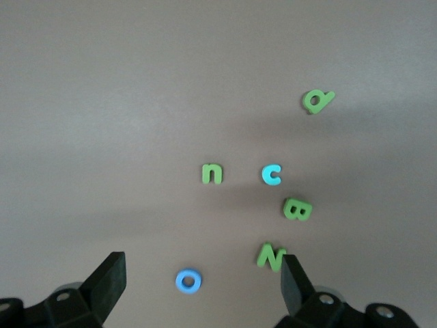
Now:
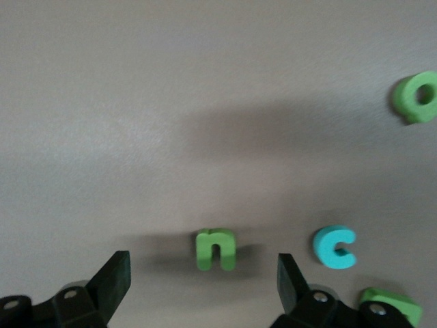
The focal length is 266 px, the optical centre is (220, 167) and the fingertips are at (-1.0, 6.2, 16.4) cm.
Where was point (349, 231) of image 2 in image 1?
[278, 165]
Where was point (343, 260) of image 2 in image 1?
[275, 180]
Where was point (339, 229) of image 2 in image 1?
[273, 165]
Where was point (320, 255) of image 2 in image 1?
[263, 177]
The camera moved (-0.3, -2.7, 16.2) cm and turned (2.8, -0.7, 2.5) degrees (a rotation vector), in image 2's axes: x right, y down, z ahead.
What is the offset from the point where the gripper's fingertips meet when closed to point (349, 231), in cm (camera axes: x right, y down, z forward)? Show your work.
In image 1: (278, 165)
Lens distortion: small
Without the rotation = (278, 165) rotated by (-2.8, 0.7, -2.5) degrees = (282, 175)
Disparity in x = 282 - 349 = -67 px
Pixels from centre = 282 - 220 = 62 px
Depth = (focal length * move right - pixels from centre * move ahead) / disparity = (266 * (-0.3) - 62 * 16.2) / (-67) = (-79.8 - 1004.4) / (-67) = -1084.2 / (-67) = 16.2 cm
Right of the camera = (x - centre x) * depth / focal length = (349 - 220) * 16.2 / 266 = 7.9 cm
Down from the camera = (y - centre y) * depth / focal length = (231 - 167) * 16.2 / 266 = 3.9 cm
Offset = (right, down, depth) - fingertips = (7.9, 3.9, 16.2) - (-1.0, 6.2, 16.4) = (8.9, -2.3, -0.2) cm
Would the fingertips close on that exact spot? no
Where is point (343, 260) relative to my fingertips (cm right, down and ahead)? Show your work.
In image 1: (275, 180)
Lens distortion: small
Without the rotation = (275, 180) rotated by (-2.8, 0.7, -2.5) degrees = (279, 191)
Disparity in y = 191 - 260 = -69 px
Pixels from centre = 191 - 167 = 24 px
Depth = (focal length * move down - pixels from centre * move ahead) / disparity = (266 * (-2.7) - 24 * 16.2) / (-69) = (-718.2 - 388.8) / (-69) = -1107 / (-69) = 16.0 cm
Right of the camera = (x - centre x) * depth / focal length = (343 - 220) * 16.0 / 266 = 7.4 cm
Down from the camera = (y - centre y) * depth / focal length = (260 - 167) * 16.0 / 266 = 5.6 cm
Offset = (right, down, depth) - fingertips = (7.4, 5.6, 16.0) - (-1.0, 6.2, 16.4) = (8.4, -0.6, -0.4) cm
Would the fingertips close on that exact spot? no
